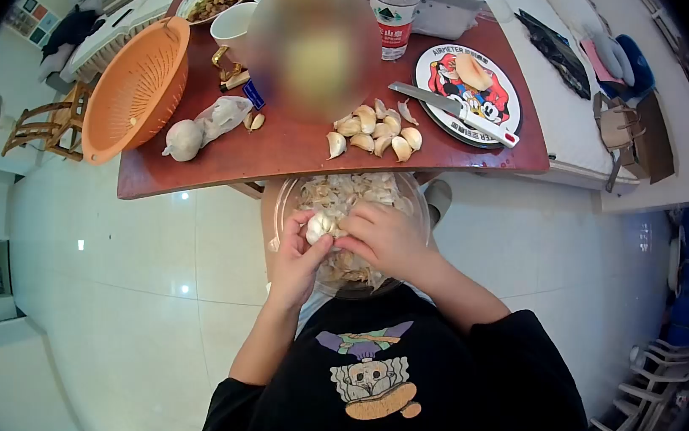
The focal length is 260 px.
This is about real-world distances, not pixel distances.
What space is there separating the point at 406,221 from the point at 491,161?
17.4 cm

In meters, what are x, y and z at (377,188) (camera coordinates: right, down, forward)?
(0.051, -0.043, 0.403)

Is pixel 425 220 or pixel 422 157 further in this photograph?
pixel 425 220

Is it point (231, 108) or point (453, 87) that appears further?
point (453, 87)

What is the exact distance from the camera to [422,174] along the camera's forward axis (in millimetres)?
779

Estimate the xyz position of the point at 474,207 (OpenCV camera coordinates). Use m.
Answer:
(0.540, -0.038, 0.985)

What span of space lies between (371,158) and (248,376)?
35.7 cm

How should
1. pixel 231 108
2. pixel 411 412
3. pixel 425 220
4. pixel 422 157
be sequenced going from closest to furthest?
pixel 411 412 < pixel 231 108 < pixel 422 157 < pixel 425 220

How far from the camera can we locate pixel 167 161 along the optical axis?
338 mm

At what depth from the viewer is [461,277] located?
32.4cm

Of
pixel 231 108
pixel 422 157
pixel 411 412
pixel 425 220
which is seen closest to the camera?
pixel 411 412

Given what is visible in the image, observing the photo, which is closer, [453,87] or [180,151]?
[180,151]

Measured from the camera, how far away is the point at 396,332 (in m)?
0.275

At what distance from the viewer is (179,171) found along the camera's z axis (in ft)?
1.102

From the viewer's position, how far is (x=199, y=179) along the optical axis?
0.336 metres

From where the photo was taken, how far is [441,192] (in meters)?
0.929

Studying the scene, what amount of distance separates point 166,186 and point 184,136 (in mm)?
95

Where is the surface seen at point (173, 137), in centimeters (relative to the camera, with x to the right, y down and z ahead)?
(-23.8, -11.5, 29.5)

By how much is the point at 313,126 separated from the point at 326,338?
0.918 ft

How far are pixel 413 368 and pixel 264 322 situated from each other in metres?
0.219

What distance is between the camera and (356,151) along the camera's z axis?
34.1cm

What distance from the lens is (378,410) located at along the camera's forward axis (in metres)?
0.177

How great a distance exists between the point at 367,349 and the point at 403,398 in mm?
79
